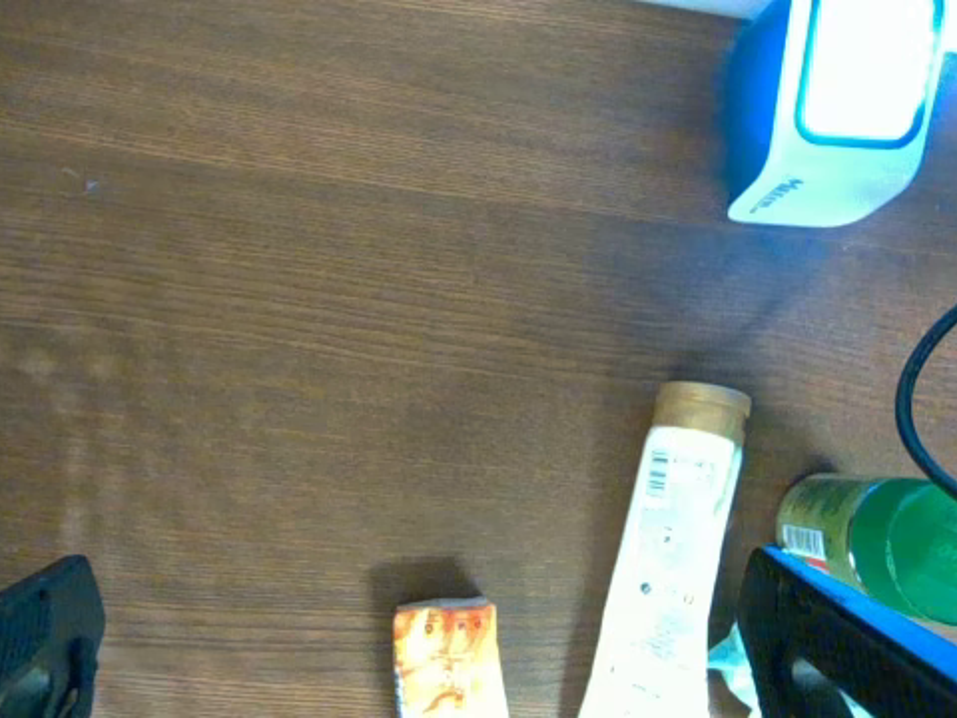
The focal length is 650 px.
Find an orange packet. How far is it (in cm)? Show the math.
Pixel: (443, 629)
Edge pixels: (396, 663), (499, 657)
Size in pixels = √((499 − 396)² + (663 − 657)²) = 103 px
Physical size ≈ 5.3 cm
Depth = focal length × physical size / size in pixels = 650 × 5.3 / 103 = 33.4 cm
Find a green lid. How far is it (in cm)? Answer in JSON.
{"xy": [934, 557], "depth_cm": 30.0}
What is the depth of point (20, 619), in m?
0.077
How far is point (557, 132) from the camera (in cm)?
40.5
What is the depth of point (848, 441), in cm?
39.6
